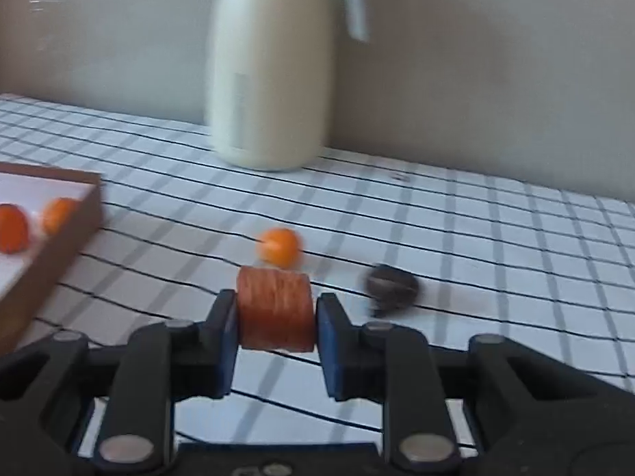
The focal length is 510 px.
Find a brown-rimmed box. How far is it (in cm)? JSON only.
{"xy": [72, 252], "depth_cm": 36.5}
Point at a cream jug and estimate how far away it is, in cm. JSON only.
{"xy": [271, 47], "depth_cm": 49.3}
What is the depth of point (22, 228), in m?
0.366
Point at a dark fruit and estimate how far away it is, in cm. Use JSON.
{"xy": [392, 284], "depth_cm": 33.1}
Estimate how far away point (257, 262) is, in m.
0.394
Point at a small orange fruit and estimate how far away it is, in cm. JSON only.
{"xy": [279, 245], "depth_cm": 37.6}
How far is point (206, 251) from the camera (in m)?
0.406
